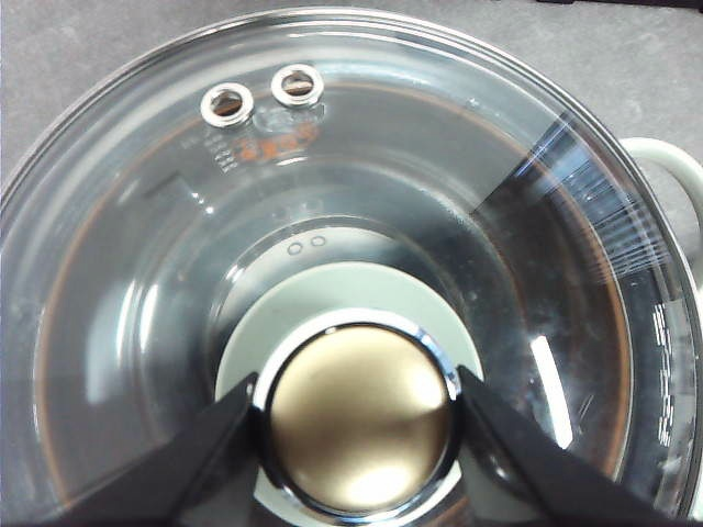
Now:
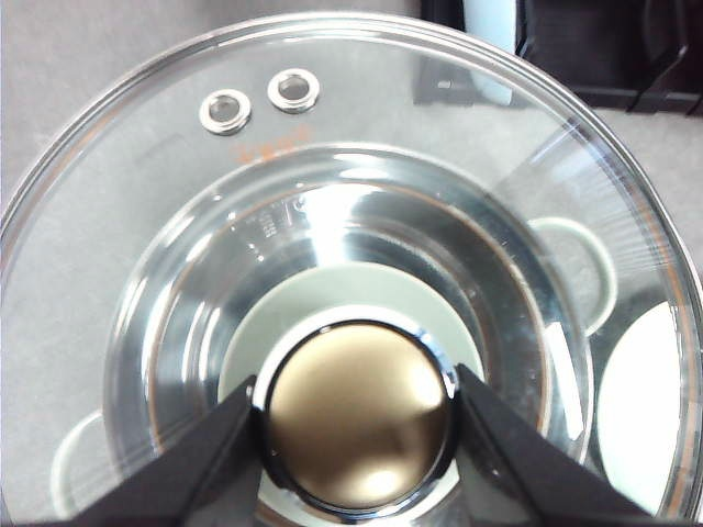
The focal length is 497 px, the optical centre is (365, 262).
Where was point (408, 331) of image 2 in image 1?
moved
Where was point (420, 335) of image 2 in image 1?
moved
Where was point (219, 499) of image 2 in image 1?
on the gripper
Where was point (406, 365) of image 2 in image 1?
moved
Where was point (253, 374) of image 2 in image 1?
moved
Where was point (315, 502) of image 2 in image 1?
moved
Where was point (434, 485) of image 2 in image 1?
moved
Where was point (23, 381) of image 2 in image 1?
out of view
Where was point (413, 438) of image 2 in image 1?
moved
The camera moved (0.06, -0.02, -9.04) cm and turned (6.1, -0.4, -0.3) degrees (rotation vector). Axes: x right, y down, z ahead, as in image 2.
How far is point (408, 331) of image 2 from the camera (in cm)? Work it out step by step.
In image 1: it moved, so can't triangulate
Estimated depth ≈ 11.1 cm
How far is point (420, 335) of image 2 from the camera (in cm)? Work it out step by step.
In image 1: it moved, so can't triangulate
Estimated depth ≈ 11.1 cm
